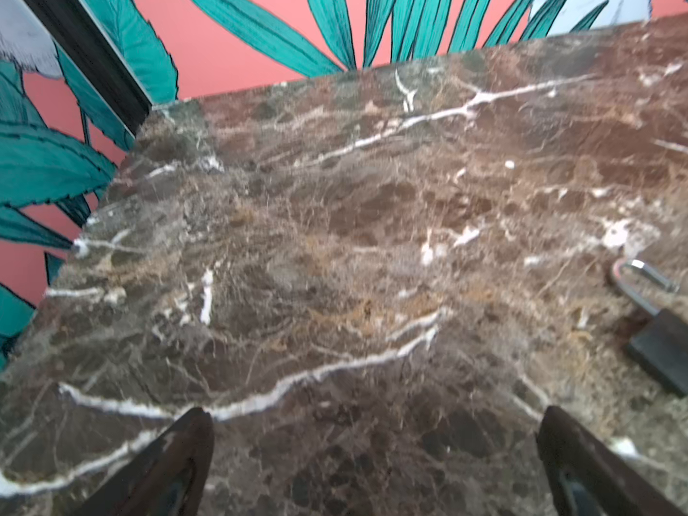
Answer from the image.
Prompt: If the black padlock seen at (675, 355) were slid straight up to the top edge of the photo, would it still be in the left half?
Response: no

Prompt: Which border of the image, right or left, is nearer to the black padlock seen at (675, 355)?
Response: right

